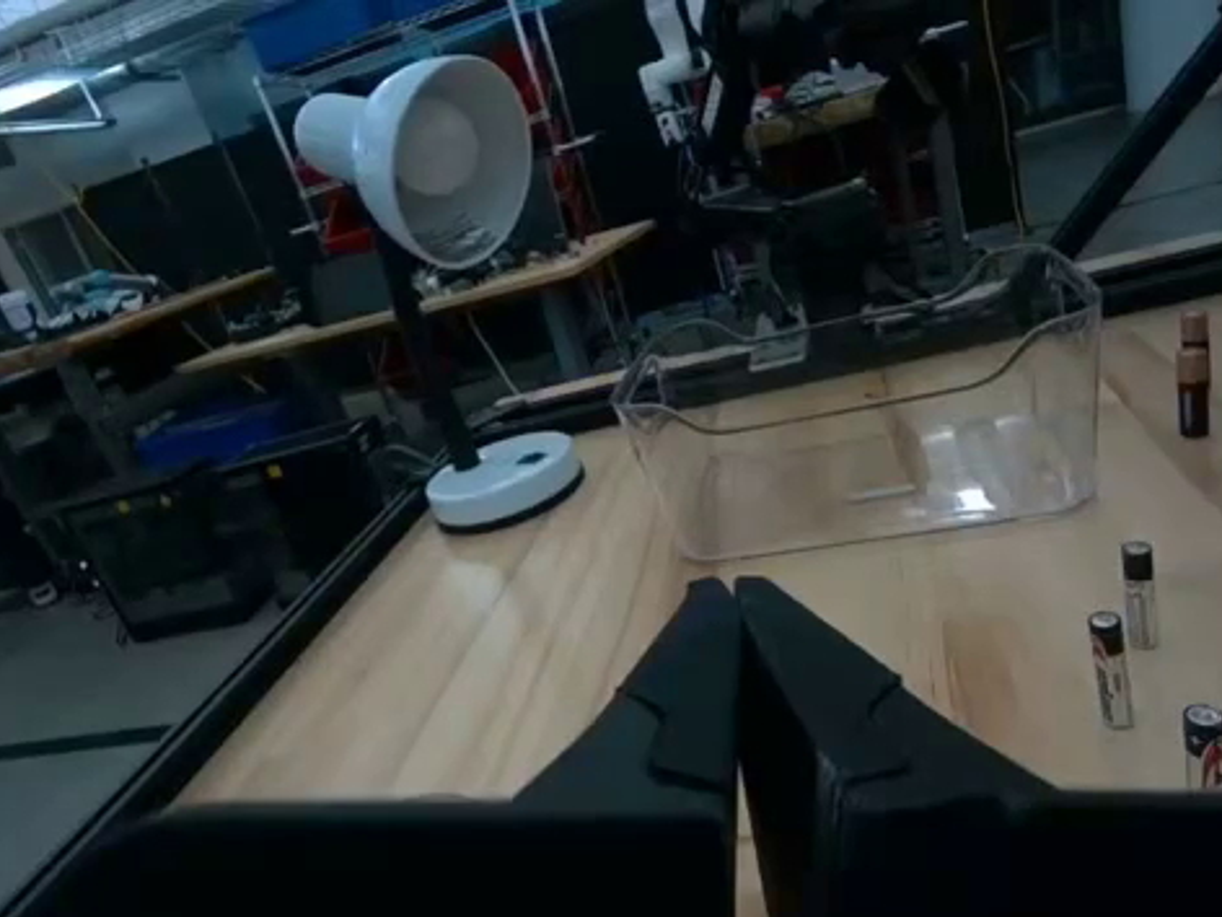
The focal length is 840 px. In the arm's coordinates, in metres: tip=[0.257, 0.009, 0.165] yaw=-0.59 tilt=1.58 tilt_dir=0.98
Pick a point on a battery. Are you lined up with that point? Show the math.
Battery: pixel (1106, 630)
Spot straight below the gripper: below the image
Offset right in the image ≈ 0.119 m
Offset up in the image ≈ 0.153 m
Image right, in the arm's axes = (cos(yaw), sin(yaw)) = (cos(-0.59), sin(-0.59)) = (0.831, -0.556)
Image up, in the arm's axes = (-sin(yaw), cos(yaw)) = (0.556, 0.831)
Move = offset right × image right + offset up × image up = 0.119 × (0.831, -0.556) + 0.153 × (0.556, 0.831) = (0.184, 0.061) m
Target = tip + move = (0.257, 0.009) + (0.184, 0.061) = (0.441, 0.070) m
Length of the move = √(0.184² + 0.061²) = 0.194 m
Lined up (within 0.02 m)? 0.194 ≥ 0.02, so no
